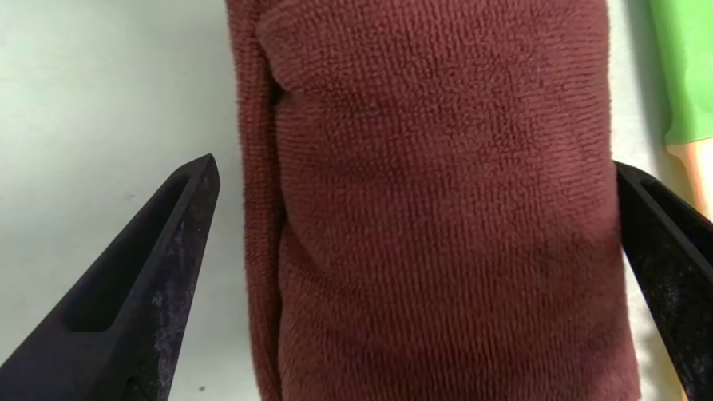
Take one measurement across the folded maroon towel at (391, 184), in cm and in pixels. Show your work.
Actual size ≈ 7.7 cm
Opposite edges: (244, 194), (615, 169)
Size in the image = √((615 - 244)² + (194 - 169)²) = 372 px
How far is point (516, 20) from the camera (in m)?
0.09
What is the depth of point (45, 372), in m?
0.07
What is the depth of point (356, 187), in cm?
9.2
